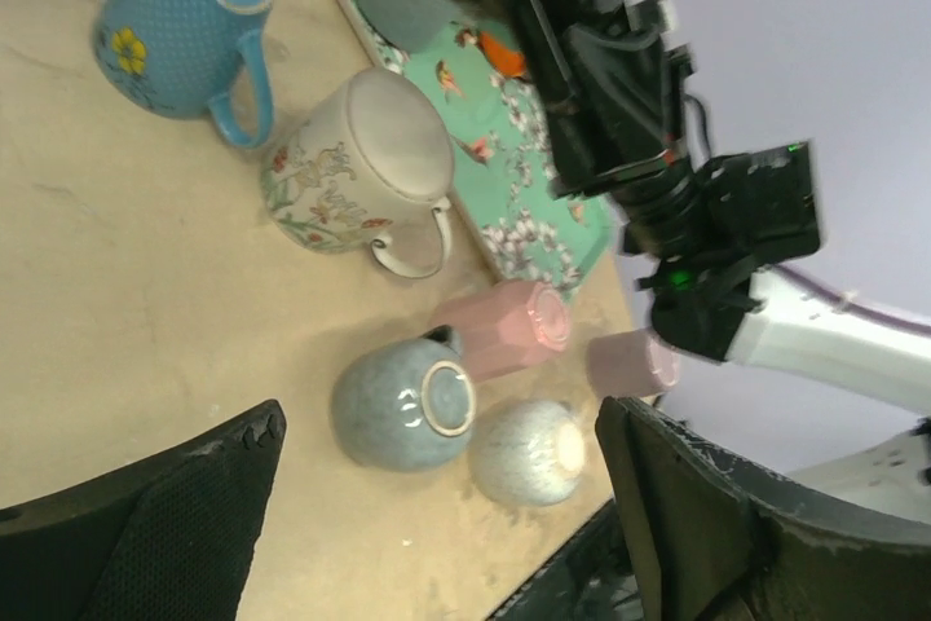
To centre the blue dotted mug at x=175, y=45, which direction would be counterproductive to pan, left or right?
Answer:
right
In normalised coordinates running from -1 at the left edge to +1 at the right edge, is the yellow flower at x=129, y=48's horizontal coordinate negative or positive?
Answer:
negative
Does the blue dotted mug at x=175, y=45 lie within pixel columns width / 2 to width?
Answer:
no
If I drag the floral mug at x=358, y=174 straight toward the yellow flower at x=129, y=48, which way does it move in the image, right or left?
Answer:
left
